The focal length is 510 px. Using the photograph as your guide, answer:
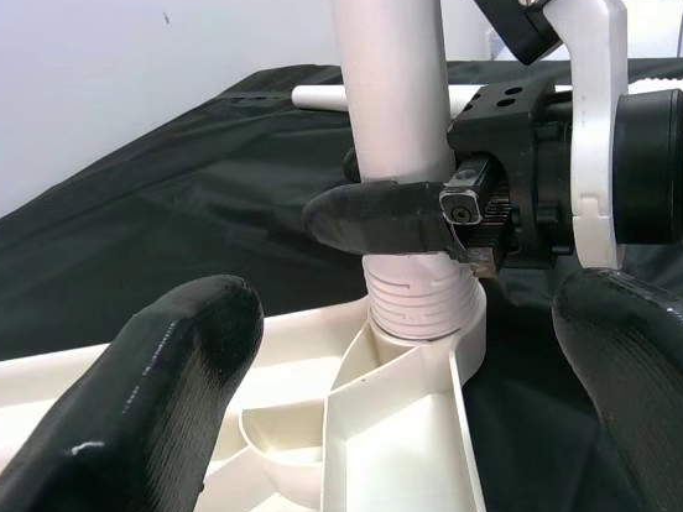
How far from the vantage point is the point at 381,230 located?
6.67 inches

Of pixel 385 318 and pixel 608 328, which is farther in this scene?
pixel 385 318

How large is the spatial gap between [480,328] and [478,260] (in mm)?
54

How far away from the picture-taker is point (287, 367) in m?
0.224

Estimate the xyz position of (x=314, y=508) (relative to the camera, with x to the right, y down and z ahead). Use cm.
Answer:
(-0.9, 9.1, 17.3)

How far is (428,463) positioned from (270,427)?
63 millimetres

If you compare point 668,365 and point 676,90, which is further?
point 676,90

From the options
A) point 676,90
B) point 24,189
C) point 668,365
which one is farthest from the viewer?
point 24,189

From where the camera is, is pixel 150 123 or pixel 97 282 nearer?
pixel 97 282

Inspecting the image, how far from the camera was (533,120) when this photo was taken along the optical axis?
5.63 inches

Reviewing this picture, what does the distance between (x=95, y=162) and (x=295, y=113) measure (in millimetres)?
210

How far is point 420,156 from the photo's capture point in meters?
0.171

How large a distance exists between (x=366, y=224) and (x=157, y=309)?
0.344 feet

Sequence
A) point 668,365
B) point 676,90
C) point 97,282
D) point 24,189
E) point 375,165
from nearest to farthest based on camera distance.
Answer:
1. point 668,365
2. point 676,90
3. point 375,165
4. point 97,282
5. point 24,189

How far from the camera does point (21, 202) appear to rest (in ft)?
1.440

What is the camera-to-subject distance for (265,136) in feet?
1.606

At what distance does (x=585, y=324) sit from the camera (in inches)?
3.32

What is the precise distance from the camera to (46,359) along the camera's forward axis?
234 millimetres

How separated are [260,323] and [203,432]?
3.2 centimetres

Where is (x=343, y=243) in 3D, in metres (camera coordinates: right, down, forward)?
(0.001, -0.004, 0.185)

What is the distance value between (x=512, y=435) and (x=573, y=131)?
115 millimetres

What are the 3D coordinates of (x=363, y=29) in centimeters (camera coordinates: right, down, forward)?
(0.7, -7.4, 16.0)

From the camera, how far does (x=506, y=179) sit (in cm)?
15.2
